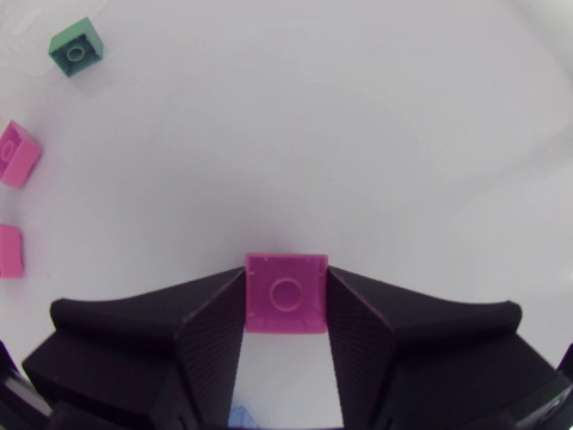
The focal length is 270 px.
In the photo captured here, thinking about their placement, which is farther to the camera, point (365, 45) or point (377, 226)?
point (365, 45)

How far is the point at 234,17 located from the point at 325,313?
0.610 feet

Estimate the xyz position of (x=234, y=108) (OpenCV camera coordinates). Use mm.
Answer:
(-28, -57, 136)

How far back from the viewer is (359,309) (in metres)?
0.06

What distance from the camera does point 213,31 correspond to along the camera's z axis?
0.14m

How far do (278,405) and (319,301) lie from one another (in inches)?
2.71

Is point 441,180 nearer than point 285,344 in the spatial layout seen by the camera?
No

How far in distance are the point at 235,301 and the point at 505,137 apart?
0.22m

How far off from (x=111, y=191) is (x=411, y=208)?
0.16 metres

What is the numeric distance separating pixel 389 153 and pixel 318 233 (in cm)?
6.2

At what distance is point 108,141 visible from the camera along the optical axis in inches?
4.93

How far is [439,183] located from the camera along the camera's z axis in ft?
0.47

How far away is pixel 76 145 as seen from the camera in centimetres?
12.2

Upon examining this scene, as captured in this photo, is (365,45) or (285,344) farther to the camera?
(365,45)

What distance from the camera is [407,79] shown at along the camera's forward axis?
0.15m

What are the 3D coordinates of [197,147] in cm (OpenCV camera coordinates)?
(-4.5, -3.4, 13.0)

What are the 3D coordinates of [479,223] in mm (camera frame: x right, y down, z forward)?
(123, 7, 142)

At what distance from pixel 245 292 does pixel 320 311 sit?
0.094ft

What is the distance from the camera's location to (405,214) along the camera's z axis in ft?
0.45

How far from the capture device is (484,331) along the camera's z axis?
37mm

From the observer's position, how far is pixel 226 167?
13.0 cm
